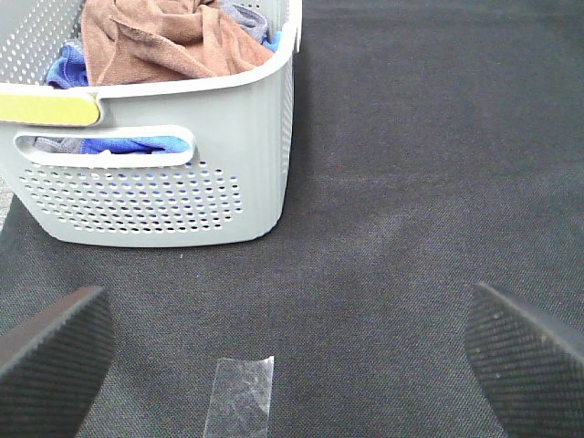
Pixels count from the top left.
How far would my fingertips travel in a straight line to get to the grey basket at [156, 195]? 260 millimetres.
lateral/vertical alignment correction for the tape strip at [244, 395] 32 millimetres left and 187 millimetres down, then it's aligned.
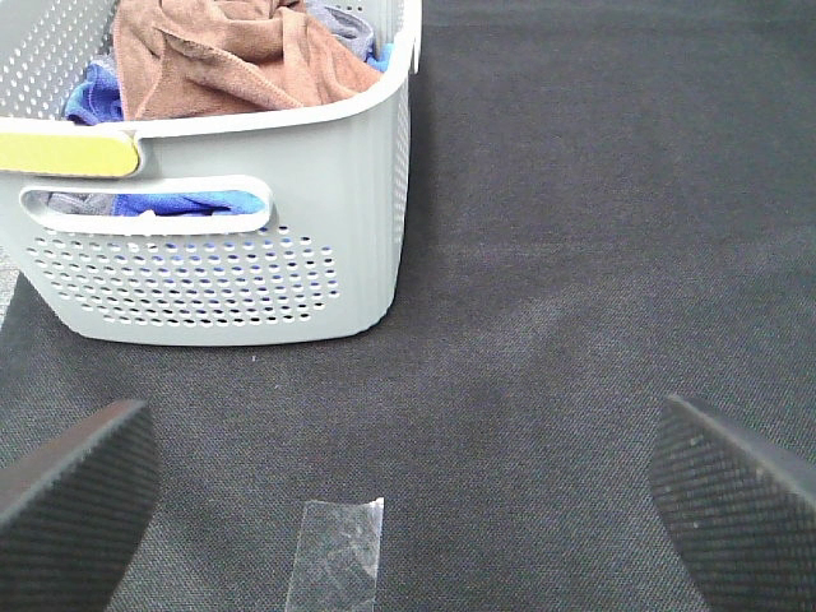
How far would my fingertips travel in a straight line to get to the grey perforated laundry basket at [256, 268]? 252 millimetres.
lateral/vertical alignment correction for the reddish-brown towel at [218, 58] 122 millimetres left and 60 millimetres up, then it's aligned.
